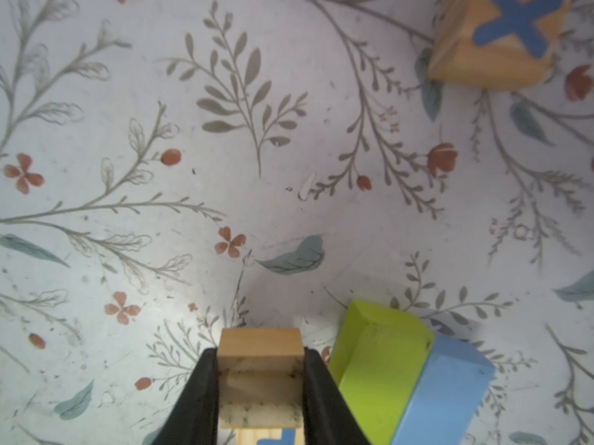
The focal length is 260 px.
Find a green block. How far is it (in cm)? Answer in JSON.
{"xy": [384, 341], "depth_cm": 10.0}
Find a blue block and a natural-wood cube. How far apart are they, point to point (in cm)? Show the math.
Blue block: pixel (456, 376), depth ~ 10.4 cm
Natural-wood cube: pixel (260, 355), depth ~ 8.8 cm
Offset across the image ~ 8.0 cm
Depth offset = 10.4 - 8.8 = 1.6 cm
Total distance = sqrt(offset across the image**2 + depth offset**2) = sqrt(8.0**2 + 1.6**2) = 8.2 cm
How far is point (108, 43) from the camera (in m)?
0.092
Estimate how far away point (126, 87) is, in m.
0.095
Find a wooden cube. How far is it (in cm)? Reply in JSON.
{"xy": [500, 28], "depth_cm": 7.8}
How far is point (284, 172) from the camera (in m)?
0.101
